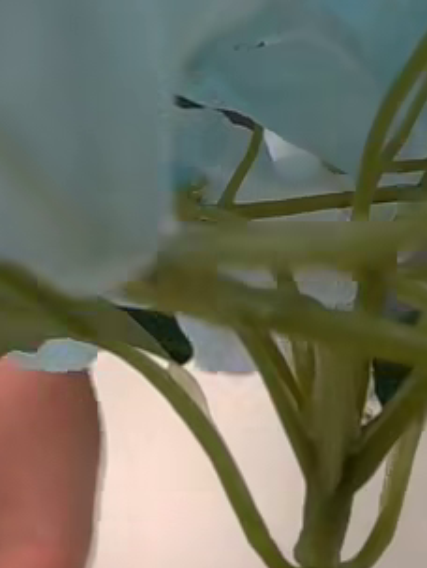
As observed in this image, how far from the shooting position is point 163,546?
1.482 feet

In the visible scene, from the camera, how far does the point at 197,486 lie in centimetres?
47.1

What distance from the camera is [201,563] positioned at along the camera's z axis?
43.5cm

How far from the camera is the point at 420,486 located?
1.337ft

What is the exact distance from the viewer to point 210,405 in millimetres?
512
